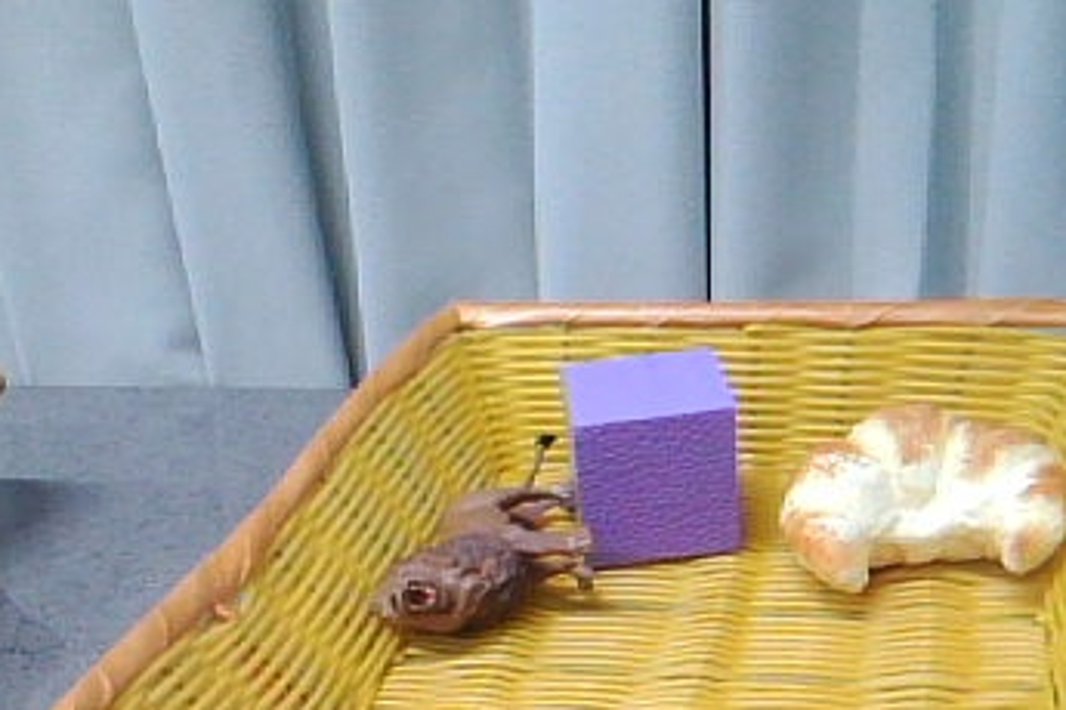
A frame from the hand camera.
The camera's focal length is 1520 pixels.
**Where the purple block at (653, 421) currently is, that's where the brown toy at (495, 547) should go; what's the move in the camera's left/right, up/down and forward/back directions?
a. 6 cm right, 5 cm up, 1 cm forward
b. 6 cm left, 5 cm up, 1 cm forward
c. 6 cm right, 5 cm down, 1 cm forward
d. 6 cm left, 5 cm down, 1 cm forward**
a. 6 cm right, 5 cm up, 1 cm forward

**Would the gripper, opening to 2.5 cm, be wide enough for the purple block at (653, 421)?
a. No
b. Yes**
a. No

